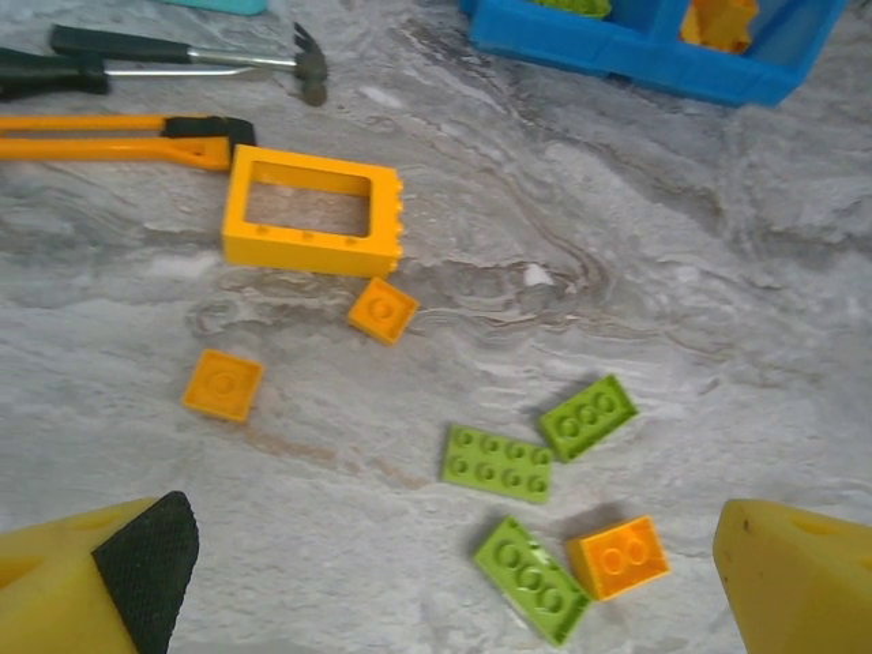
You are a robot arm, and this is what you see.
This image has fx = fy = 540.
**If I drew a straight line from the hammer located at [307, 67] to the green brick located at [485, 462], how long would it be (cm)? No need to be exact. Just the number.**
29

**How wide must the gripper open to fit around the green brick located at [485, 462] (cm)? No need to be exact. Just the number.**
3

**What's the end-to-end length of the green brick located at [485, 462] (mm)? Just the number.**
63

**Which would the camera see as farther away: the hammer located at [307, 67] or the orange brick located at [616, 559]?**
hammer

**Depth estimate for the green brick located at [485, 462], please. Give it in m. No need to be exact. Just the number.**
0.31

